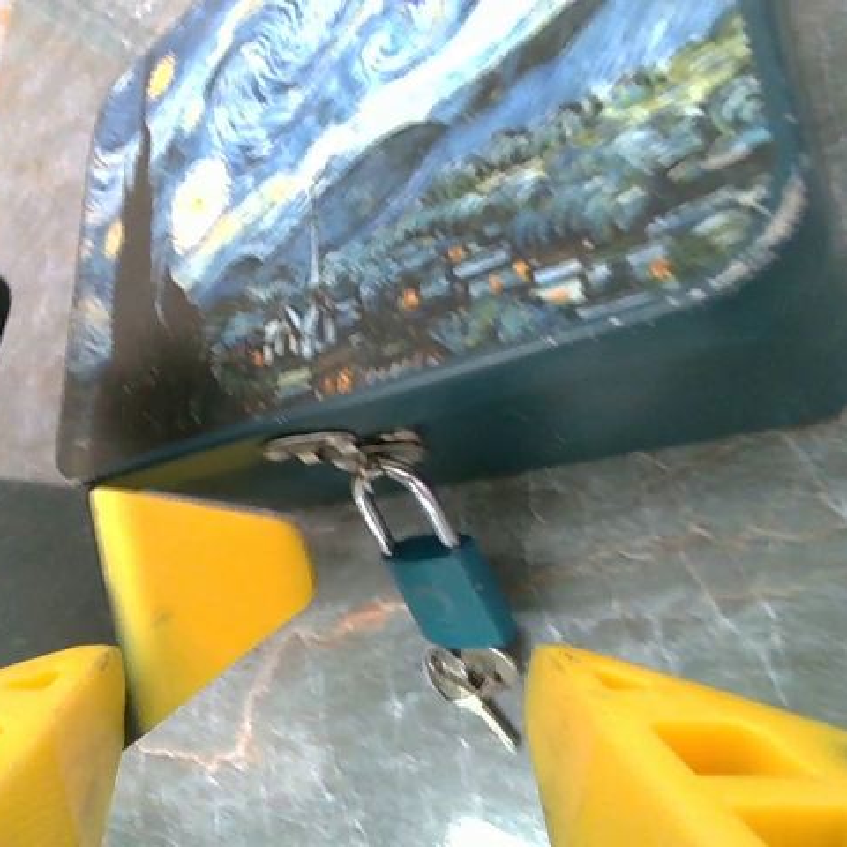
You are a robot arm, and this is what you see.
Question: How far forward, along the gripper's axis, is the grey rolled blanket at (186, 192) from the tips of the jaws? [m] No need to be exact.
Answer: not visible

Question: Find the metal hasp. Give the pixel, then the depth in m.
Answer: (346, 445), 0.13 meters

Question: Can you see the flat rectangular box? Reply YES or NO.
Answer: YES

